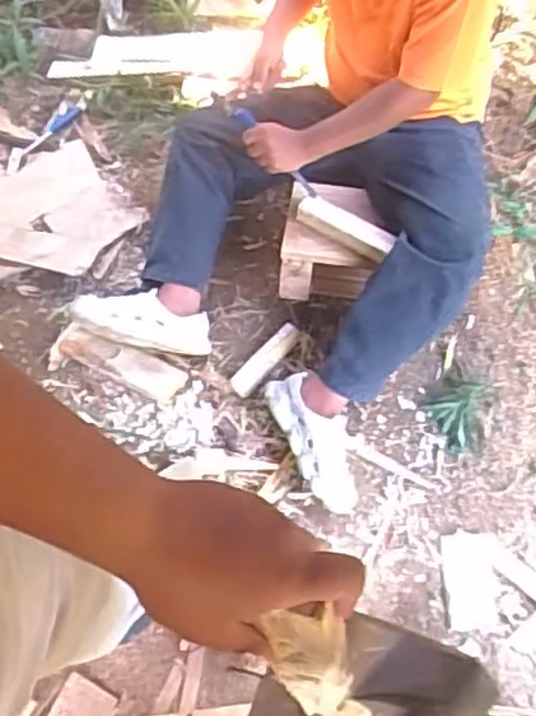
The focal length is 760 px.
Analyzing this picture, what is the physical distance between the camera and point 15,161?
5.925 feet

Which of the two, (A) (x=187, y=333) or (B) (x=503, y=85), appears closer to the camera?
(A) (x=187, y=333)

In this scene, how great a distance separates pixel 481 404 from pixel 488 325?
0.186m

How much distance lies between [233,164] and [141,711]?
41.10 inches

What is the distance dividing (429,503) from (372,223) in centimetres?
55.5

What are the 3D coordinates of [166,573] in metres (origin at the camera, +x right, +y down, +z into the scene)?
(-0.057, 0.121, 0.420)

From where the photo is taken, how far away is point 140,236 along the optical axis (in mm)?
1674

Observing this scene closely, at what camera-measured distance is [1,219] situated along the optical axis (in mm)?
1719

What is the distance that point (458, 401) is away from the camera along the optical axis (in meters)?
1.517

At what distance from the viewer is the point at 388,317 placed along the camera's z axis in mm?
1399

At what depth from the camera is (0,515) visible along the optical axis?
377 mm

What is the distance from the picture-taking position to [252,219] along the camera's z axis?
167.4cm

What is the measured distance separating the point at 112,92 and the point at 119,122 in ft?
0.324

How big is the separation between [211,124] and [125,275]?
0.364 meters

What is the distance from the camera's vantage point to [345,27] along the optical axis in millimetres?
1444

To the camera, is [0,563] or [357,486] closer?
[0,563]

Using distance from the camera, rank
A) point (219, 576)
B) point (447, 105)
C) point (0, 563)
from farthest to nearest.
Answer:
point (447, 105) > point (0, 563) > point (219, 576)

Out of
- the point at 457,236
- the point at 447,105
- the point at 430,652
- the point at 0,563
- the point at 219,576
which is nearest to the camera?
the point at 219,576

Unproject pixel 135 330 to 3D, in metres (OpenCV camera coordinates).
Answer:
(-0.259, -0.053, 1.488)

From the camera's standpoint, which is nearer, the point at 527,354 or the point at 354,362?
the point at 354,362

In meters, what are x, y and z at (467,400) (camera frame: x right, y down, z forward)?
(0.404, 0.087, 1.521)

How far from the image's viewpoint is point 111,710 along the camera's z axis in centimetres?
119.0

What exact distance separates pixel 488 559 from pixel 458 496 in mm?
133
